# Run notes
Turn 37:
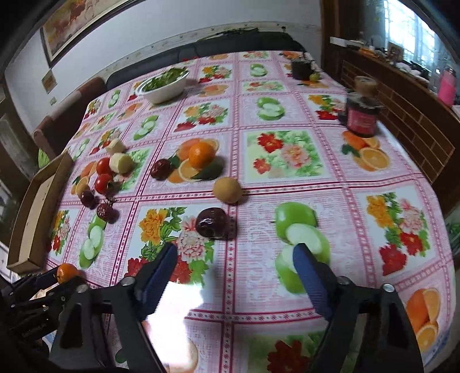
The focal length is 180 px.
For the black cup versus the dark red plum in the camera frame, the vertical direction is up.
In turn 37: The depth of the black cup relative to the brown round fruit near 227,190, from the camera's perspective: farther.
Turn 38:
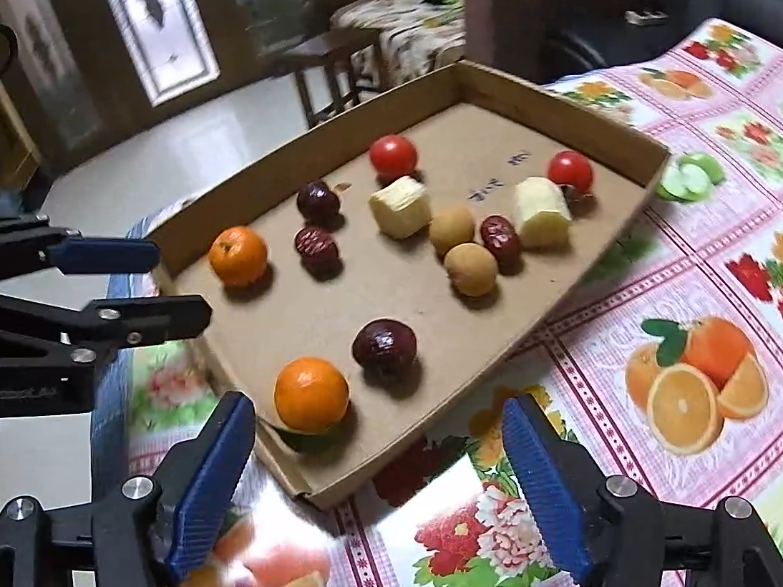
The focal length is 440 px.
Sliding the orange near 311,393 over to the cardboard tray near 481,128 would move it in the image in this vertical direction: up.
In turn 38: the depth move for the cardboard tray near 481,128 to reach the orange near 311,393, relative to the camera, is closer
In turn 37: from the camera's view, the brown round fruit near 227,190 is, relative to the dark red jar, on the left.
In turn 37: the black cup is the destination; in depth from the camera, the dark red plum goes farther
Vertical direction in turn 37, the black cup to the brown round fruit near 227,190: down.
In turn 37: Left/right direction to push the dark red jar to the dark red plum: left.
